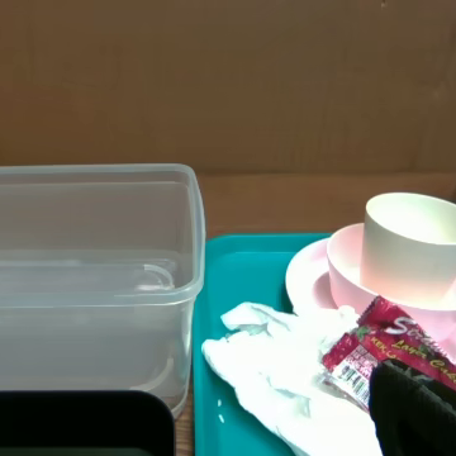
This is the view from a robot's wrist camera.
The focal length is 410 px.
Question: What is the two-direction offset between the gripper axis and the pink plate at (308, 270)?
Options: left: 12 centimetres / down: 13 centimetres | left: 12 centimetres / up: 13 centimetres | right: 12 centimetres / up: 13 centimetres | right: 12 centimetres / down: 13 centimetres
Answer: right: 12 centimetres / down: 13 centimetres

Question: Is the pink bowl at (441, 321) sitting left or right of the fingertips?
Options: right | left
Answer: right

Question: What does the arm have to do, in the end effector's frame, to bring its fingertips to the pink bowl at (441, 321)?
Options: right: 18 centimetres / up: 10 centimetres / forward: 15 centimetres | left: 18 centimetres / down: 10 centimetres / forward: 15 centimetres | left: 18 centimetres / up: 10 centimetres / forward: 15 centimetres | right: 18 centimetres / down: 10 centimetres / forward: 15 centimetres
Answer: right: 18 centimetres / down: 10 centimetres / forward: 15 centimetres

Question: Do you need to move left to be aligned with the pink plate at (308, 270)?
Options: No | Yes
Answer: No

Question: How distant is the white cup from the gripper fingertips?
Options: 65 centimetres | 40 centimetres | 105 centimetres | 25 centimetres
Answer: 25 centimetres

